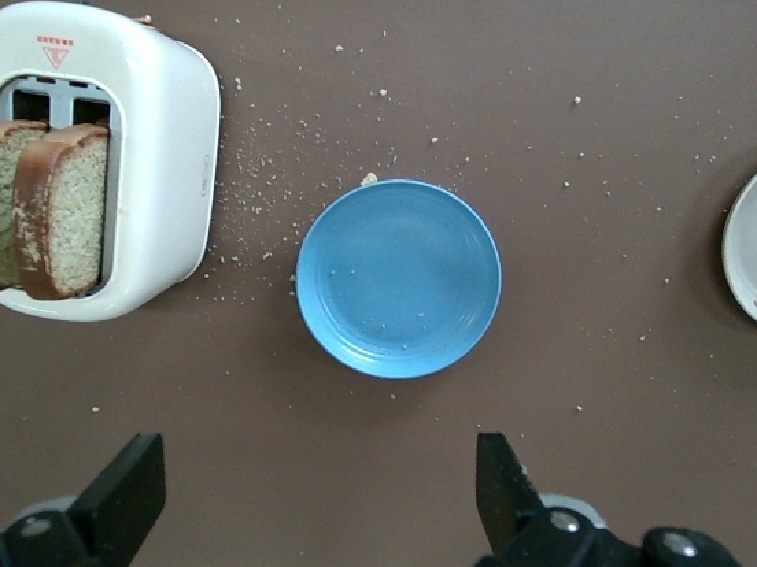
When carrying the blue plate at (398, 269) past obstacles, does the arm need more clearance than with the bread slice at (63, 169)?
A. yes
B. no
A. yes
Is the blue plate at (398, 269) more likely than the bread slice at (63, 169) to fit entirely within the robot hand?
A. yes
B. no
B. no
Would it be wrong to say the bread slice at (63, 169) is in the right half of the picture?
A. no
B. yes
B. yes
